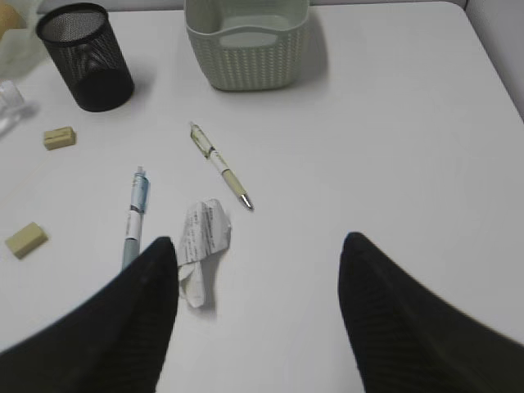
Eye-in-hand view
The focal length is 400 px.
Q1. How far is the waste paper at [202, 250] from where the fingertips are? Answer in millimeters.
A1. ~239 mm.

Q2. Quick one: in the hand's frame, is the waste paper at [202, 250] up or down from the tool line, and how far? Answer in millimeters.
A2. Down by 127 mm.

